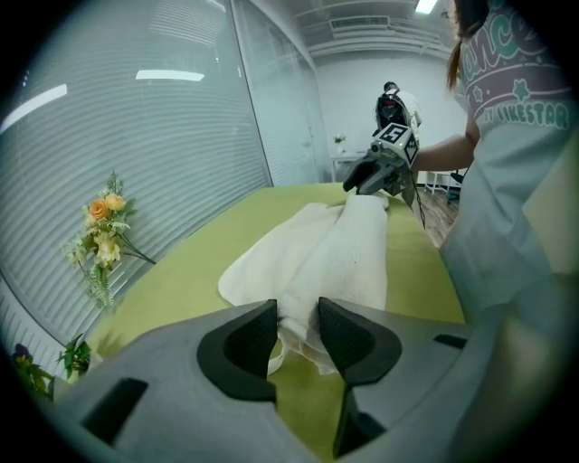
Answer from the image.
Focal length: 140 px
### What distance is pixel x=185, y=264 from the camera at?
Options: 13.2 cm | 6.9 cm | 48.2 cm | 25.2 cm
25.2 cm

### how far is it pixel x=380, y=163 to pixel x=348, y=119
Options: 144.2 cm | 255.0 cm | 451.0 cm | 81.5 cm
255.0 cm

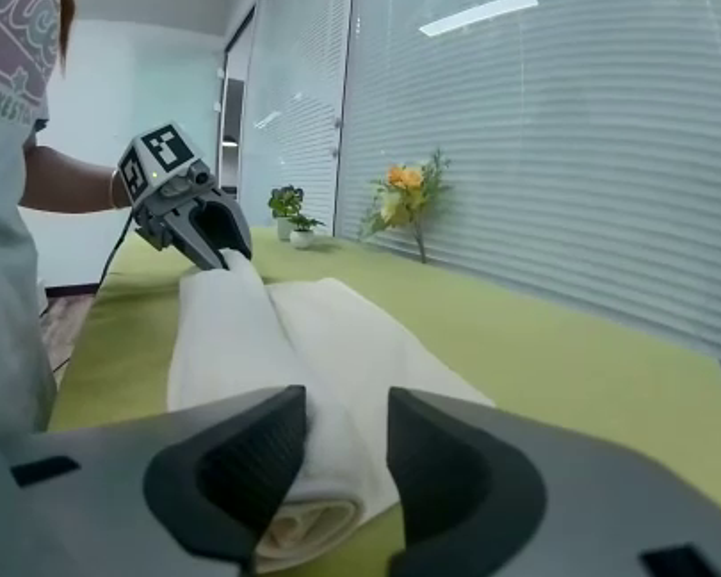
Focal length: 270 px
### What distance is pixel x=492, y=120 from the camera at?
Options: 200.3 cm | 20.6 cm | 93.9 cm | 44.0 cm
44.0 cm

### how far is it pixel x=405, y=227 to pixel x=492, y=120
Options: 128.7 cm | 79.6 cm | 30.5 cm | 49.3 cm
30.5 cm

